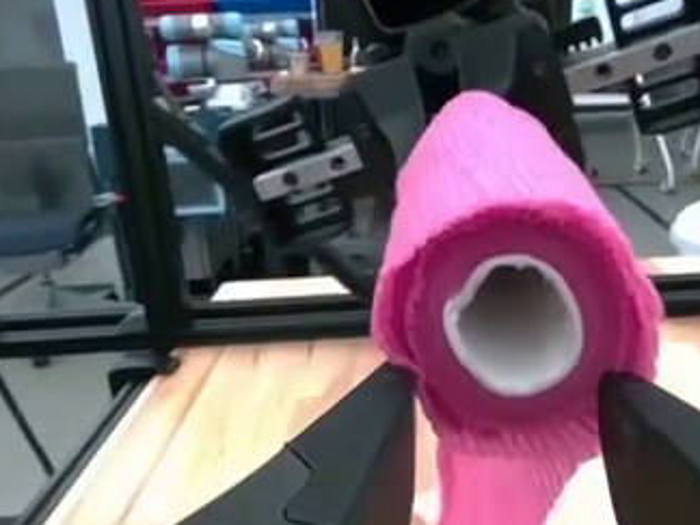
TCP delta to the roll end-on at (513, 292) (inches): left 0.0, up 0.5, forward 0.3
